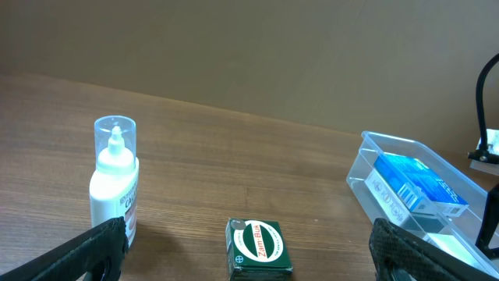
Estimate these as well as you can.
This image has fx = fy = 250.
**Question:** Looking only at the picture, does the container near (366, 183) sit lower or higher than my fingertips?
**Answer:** higher

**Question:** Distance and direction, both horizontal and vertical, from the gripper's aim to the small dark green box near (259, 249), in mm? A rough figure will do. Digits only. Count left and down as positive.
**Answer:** -10, 144

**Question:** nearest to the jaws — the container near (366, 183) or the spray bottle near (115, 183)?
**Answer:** spray bottle

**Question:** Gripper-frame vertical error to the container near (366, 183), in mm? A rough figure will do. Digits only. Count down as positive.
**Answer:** 173

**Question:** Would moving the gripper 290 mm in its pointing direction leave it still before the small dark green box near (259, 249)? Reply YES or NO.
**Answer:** NO

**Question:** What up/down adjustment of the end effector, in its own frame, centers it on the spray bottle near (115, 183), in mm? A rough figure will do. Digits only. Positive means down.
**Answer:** 44

